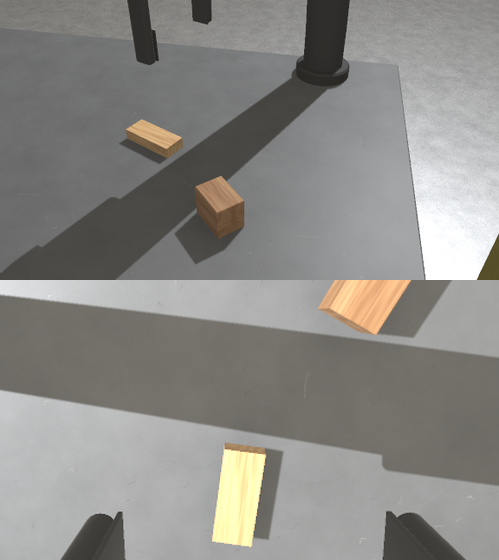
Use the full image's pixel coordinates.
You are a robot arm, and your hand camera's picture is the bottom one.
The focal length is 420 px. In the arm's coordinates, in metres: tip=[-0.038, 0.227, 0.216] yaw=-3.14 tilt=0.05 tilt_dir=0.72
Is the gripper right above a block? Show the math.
Block: at (239, 493)
Where the gripper would land: (243, 420)
Error right in the image ≈ -0.004 m
Error up in the image ≈ -0.052 m
Image right, in the arm's axes = (cos(yaw), sin(yaw)) = (cos(-3.14), sin(-3.14)) = (-1.000, -0.002)
Image up, in the arm's axes = (-sin(yaw), cos(yaw)) = (0.002, -1.000)
Move = error right × image right + error up × image up = -0.004 × (-1.000, -0.002) + (-0.052) × (0.002, -1.000) = (0.004, 0.052) m
Target = tip + move = (-0.038, 0.227) + (0.004, 0.052) = (-0.034, 0.279) m
Length of the move = √(0.004² + 0.052²) = 0.052 m
Lined up (within 0.02 m)? 0.052 ≥ 0.02, so no
